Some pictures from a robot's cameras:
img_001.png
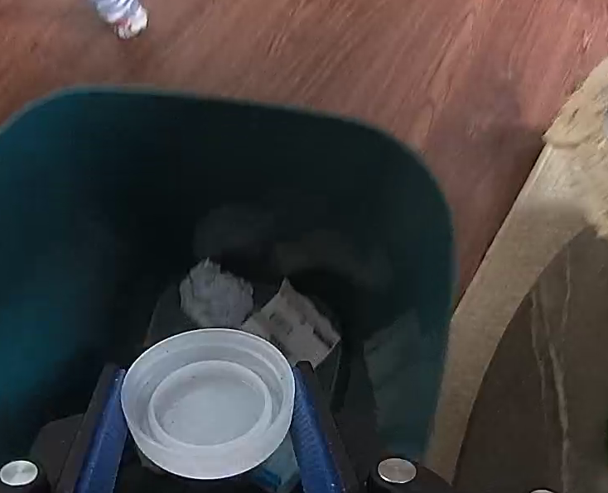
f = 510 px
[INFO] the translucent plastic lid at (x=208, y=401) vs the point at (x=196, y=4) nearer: The translucent plastic lid at (x=208, y=401).
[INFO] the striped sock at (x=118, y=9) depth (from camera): 52.3 cm.
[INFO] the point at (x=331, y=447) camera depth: 8.9 cm.
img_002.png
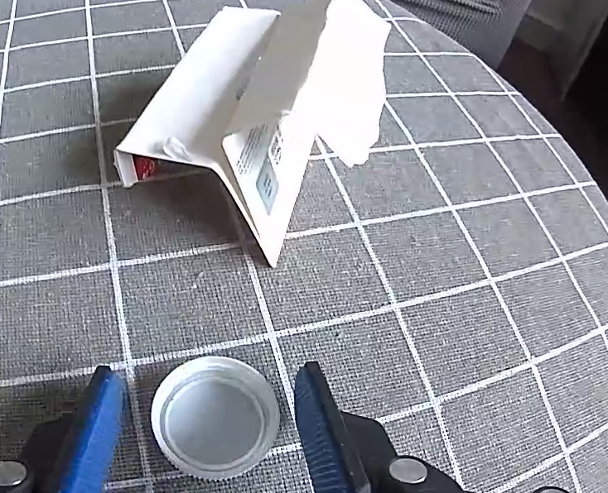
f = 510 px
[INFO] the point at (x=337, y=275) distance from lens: 15.7 cm.
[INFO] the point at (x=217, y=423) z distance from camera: 12.3 cm.
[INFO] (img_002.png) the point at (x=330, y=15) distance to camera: 13.7 cm.
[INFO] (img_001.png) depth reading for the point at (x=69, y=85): 54.9 cm.
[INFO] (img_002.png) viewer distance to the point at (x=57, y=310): 13.1 cm.
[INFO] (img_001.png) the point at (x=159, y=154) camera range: 27.1 cm.
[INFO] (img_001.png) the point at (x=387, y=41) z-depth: 56.4 cm.
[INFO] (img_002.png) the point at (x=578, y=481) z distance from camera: 13.1 cm.
